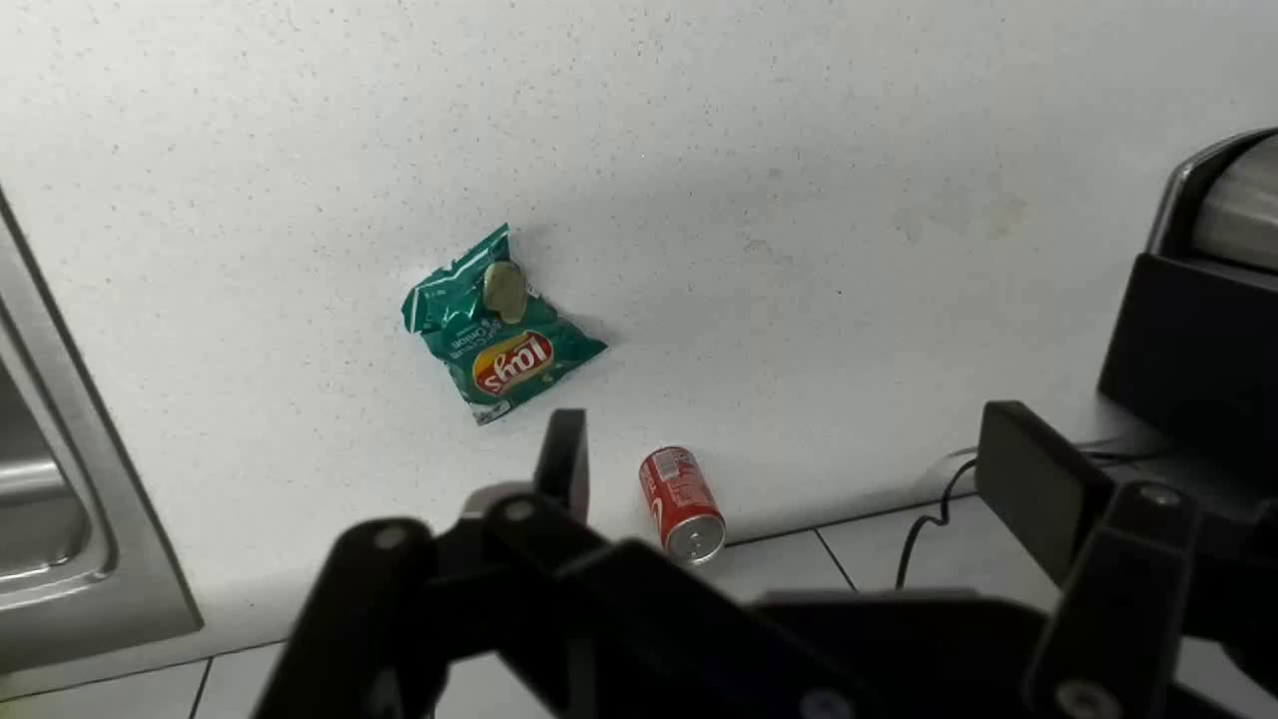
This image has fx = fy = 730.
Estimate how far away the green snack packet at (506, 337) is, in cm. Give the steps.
True size ≈ 12.4 cm
Opposite edges: (452, 264), (545, 389)
Size in the image = √((545 - 452)² + (389 - 264)²) = 156 px
Distance from the camera = focal length × true size / size in the image = 730 × 12.4 / 156 = 58.0 cm
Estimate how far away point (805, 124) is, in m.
0.580
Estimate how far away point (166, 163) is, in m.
0.485
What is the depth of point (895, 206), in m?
0.635
